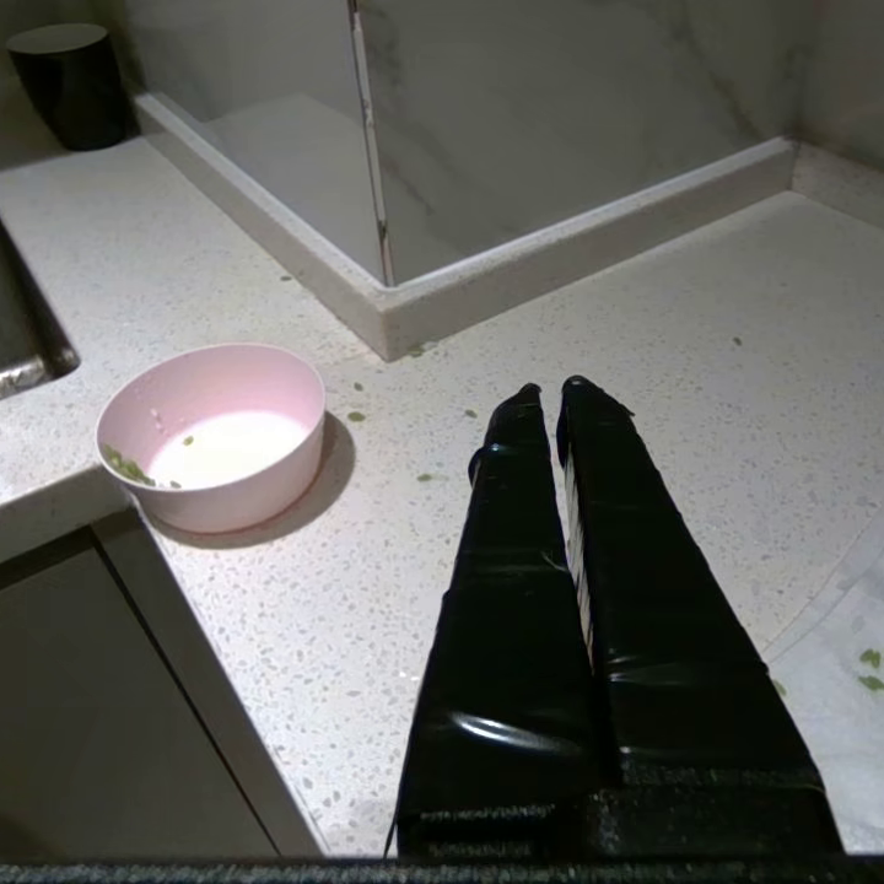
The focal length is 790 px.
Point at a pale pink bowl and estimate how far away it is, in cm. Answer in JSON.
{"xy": [228, 400], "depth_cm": 48.0}
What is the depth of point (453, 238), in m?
0.521
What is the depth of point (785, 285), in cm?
58.3
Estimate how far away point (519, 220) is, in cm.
54.8
